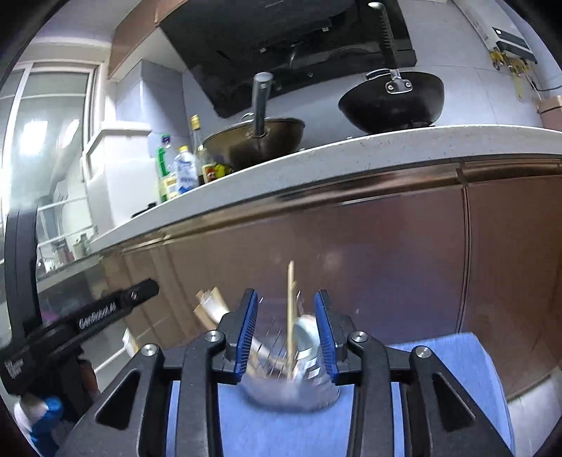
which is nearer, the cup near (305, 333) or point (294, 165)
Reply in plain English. Should be the cup near (305, 333).
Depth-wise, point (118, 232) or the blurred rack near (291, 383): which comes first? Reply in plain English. The blurred rack near (291, 383), it seems.
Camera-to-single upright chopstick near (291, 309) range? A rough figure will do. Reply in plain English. Around 25 cm.
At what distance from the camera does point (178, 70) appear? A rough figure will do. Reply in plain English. Maybe 85 cm.
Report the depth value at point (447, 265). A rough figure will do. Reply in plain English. Estimated at 26 cm.
